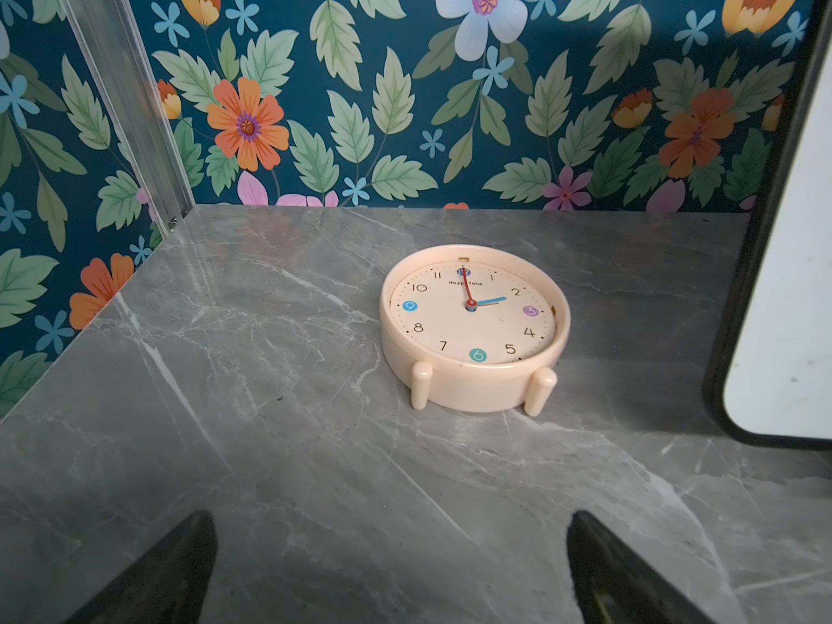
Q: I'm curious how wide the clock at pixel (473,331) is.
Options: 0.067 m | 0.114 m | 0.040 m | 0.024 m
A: 0.114 m
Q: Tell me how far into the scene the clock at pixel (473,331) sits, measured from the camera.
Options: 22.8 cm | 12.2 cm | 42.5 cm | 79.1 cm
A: 22.8 cm
